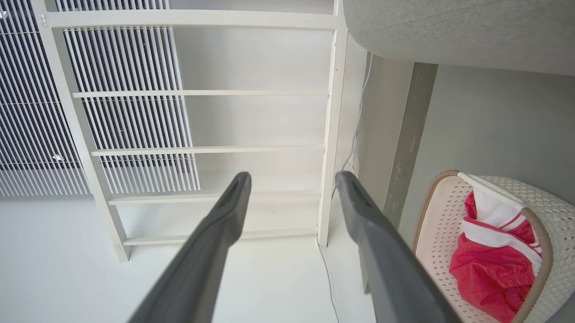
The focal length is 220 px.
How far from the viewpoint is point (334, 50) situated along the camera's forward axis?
681 millimetres

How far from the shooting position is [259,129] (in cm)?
100.6

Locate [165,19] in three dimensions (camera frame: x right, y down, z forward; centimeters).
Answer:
(-35.1, -40.0, 61.1)

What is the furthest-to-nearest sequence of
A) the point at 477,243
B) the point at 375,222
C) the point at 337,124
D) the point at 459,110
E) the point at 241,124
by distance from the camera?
the point at 241,124
the point at 337,124
the point at 459,110
the point at 477,243
the point at 375,222

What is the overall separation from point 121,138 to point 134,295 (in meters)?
0.632

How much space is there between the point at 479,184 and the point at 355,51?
2.403ft

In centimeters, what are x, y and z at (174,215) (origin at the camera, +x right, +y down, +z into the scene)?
(-50.5, 24.8, 96.4)

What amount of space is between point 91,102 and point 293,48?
740 mm

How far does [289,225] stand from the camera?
988mm

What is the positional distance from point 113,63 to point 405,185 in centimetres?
102.2

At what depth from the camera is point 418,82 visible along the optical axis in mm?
600

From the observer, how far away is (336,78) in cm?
70.7

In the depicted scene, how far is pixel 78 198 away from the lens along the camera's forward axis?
0.982 metres

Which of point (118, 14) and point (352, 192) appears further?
point (118, 14)

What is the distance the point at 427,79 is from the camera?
59.7cm

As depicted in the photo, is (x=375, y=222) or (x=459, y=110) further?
(x=459, y=110)

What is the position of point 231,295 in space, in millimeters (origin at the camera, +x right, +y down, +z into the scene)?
(-226, 543, 863)

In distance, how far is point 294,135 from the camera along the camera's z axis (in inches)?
40.67

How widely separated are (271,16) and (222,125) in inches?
19.78

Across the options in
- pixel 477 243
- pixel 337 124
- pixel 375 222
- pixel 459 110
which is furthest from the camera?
pixel 337 124

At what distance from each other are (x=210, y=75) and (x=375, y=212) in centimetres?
96.0

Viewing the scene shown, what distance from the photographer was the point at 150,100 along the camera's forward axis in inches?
28.47

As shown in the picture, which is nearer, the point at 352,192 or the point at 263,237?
the point at 352,192
